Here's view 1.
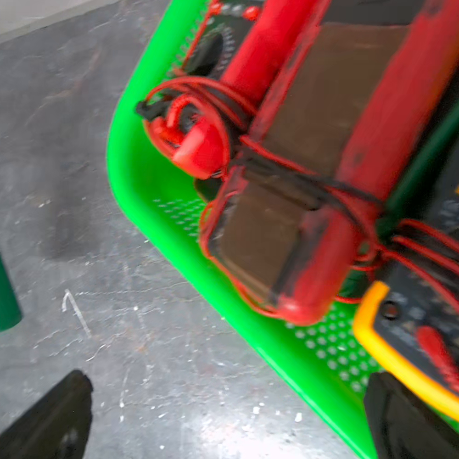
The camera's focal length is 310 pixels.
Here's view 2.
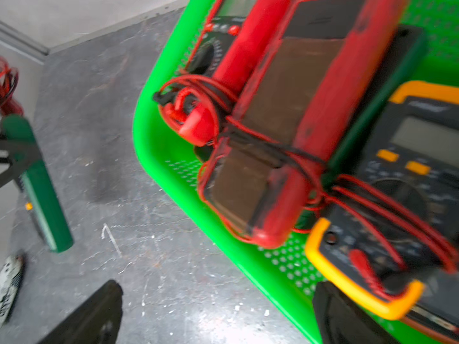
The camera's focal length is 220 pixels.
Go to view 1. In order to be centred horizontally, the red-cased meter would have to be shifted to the left.
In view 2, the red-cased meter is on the right.
